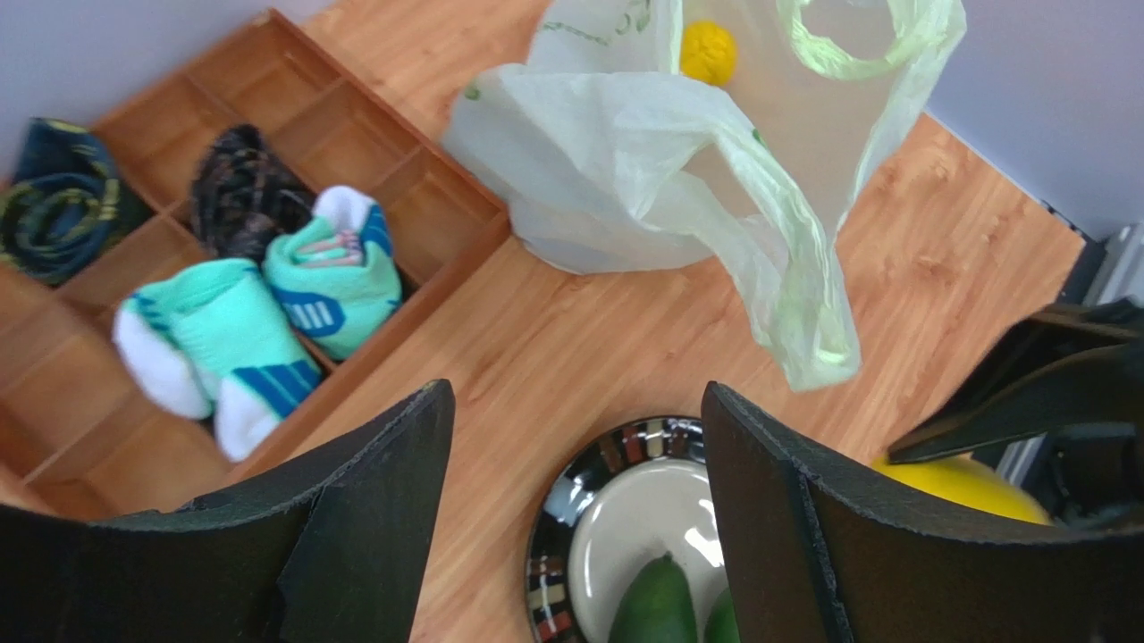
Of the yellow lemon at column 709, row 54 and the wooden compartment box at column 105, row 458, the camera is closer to the wooden compartment box.
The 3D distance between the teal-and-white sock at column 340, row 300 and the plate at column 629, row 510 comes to 257 millimeters.
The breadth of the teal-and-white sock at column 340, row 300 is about 89 millimeters.
